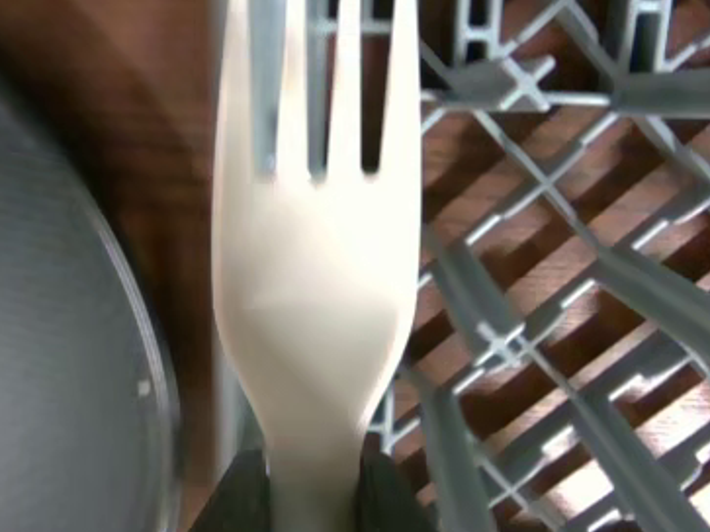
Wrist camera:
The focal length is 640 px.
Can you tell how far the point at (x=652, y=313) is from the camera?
17.6 centimetres.
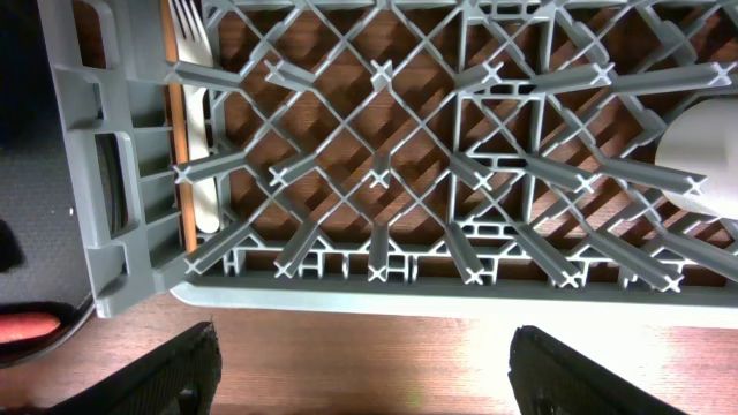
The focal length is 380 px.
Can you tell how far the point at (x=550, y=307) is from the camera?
27.8 centimetres.
